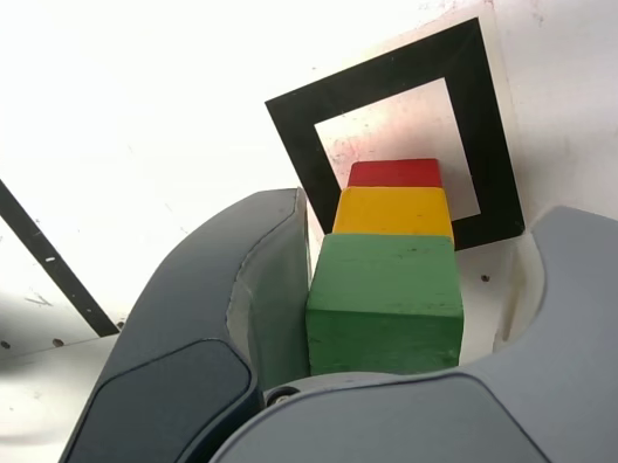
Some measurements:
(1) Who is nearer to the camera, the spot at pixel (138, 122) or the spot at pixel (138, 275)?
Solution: I'd say the spot at pixel (138, 122).
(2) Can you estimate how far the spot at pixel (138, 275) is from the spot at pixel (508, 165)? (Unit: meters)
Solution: Best guess: 0.221 m.
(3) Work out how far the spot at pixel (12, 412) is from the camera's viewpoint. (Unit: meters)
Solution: Roughly 0.398 m.
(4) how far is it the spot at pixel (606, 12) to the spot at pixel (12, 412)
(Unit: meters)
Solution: I'd say 0.503 m.
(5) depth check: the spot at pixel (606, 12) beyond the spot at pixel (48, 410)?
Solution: no
